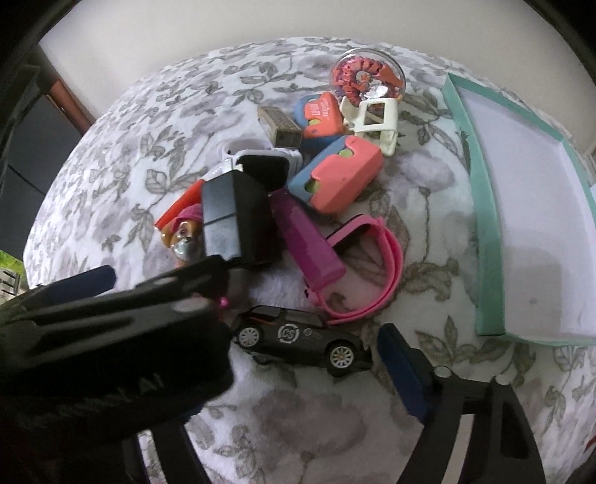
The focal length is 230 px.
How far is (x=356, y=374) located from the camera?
4.66 inches

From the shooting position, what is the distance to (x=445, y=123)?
0.173 metres

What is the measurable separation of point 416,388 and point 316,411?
0.233 ft

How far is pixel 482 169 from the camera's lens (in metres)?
0.118

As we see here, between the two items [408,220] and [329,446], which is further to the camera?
[408,220]

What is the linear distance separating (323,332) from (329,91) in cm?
25.0

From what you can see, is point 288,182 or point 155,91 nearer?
point 288,182

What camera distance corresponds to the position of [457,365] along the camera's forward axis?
10.9 cm

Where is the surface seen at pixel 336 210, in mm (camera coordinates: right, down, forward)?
(21, -32, 137)

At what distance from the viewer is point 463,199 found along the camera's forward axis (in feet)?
0.472

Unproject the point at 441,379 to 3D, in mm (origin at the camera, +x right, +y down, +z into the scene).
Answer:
(51, 43, 65)

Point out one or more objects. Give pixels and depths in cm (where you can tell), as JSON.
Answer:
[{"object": "clear round box", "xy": [364, 78]}, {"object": "white clip", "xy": [376, 123], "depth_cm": 15.5}, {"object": "adapter", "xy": [238, 223], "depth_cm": 10.9}, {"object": "black toy car", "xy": [301, 339], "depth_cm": 10.1}]

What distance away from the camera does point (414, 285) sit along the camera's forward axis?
13.0 cm

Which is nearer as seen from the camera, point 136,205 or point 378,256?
point 378,256

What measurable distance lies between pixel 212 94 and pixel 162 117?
89 millimetres

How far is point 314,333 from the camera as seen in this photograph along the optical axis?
0.102m

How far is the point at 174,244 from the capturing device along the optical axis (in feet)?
0.428

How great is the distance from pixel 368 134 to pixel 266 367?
199mm
